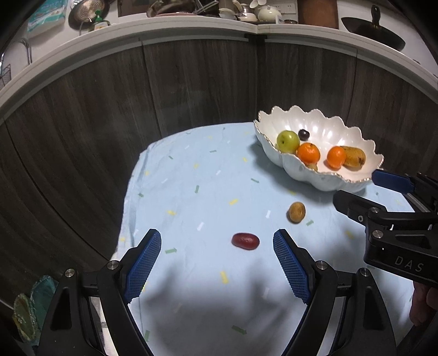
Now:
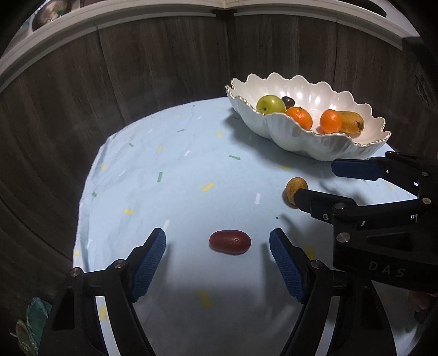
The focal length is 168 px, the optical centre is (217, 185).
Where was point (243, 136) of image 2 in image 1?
[263, 163]
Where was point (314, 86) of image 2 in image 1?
[329, 120]
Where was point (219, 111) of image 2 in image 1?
[246, 137]
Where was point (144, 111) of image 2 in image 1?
[179, 125]
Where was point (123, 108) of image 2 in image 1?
[160, 119]
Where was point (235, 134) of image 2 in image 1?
[257, 161]
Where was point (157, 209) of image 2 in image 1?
[195, 213]
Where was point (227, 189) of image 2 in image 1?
[247, 205]
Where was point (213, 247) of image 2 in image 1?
[233, 243]
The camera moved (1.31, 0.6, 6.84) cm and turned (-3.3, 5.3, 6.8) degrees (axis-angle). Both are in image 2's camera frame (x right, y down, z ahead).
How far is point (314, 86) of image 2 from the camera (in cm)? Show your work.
Same point in image 1: (329, 120)
Lens distortion: too large to triangulate
Depth ≈ 29.0 cm
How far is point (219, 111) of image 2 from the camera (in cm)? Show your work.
Same point in image 1: (246, 137)
Lens distortion: too large to triangulate
Depth ≈ 32.4 cm
